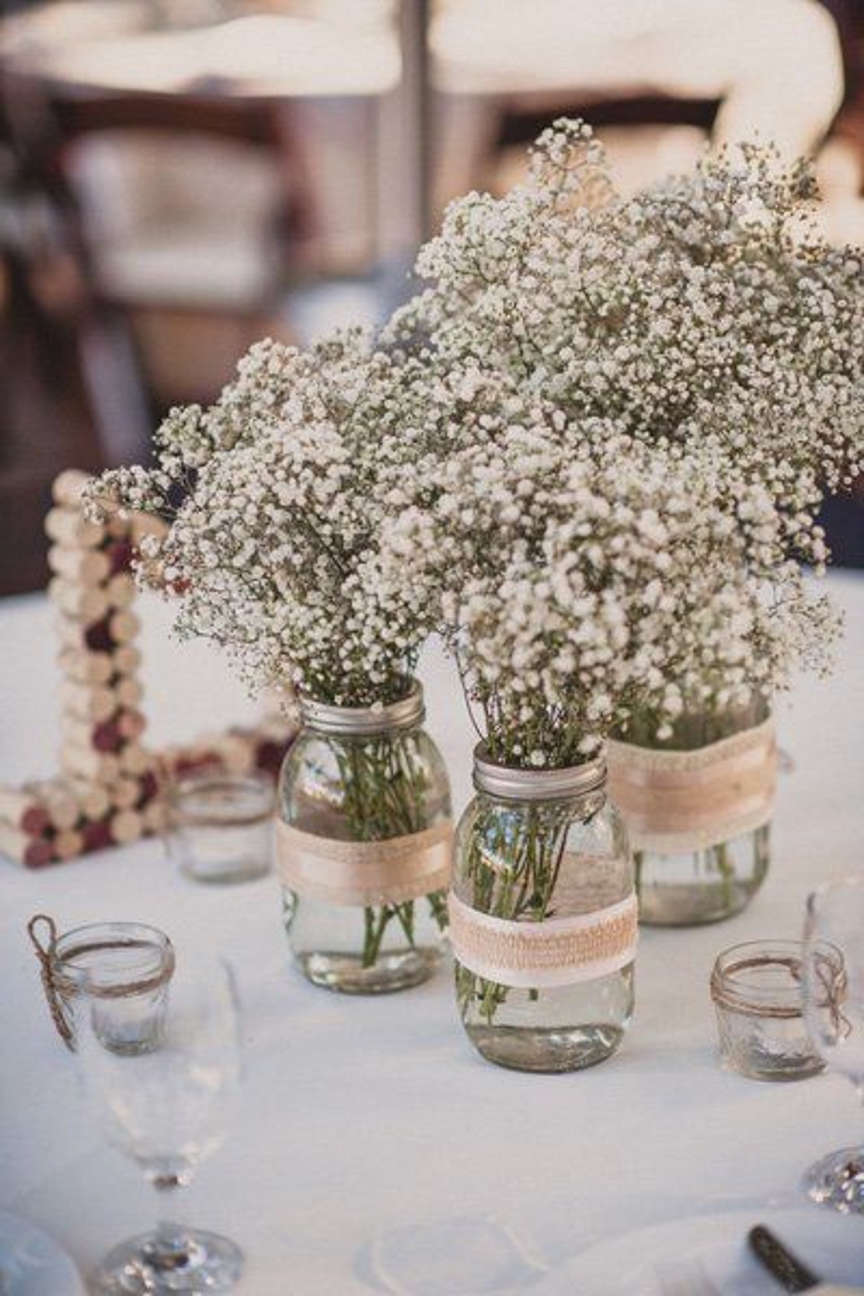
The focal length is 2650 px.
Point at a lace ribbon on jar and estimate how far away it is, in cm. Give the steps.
Position in the image: (543, 945)
Endpoints: (452, 945), (636, 942)
Apparent span = √((636 - 452)² + (945 - 942)²) = 184 px
True span ≈ 9.6 cm
Depth = focal length × true span / apparent span = 2650 × 9.6 / 184 = 138.3 cm
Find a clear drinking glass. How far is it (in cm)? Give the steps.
Position in the image: (169, 1124)
Endpoints: (160, 1292), (178, 960)
Apparent span = √((178 - 160)² + (1292 - 960)²) = 332 px
True span ≈ 15.2 cm
Depth = focal length × true span / apparent span = 2650 × 15.2 / 332 = 121.3 cm
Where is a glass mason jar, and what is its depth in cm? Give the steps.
Position in the image: (545, 916)
Endpoints: (536, 770), (549, 1068)
Apparent span = √((549 - 536)² + (1068 - 770)²) = 298 px
True span ≈ 15.7 cm
Depth = focal length × true span / apparent span = 2650 × 15.7 / 298 = 139.6 cm
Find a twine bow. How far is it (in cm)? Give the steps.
Position in the image: (50, 975)
Endpoints: (37, 914), (72, 1050)
Apparent span = √((72 - 37)² + (1050 - 914)²) = 140 px
True span ≈ 7.7 cm
Depth = focal length × true span / apparent span = 2650 × 7.7 / 140 = 145.8 cm
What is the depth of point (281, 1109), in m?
1.393
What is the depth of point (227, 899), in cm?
166.2
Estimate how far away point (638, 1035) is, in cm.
146.2
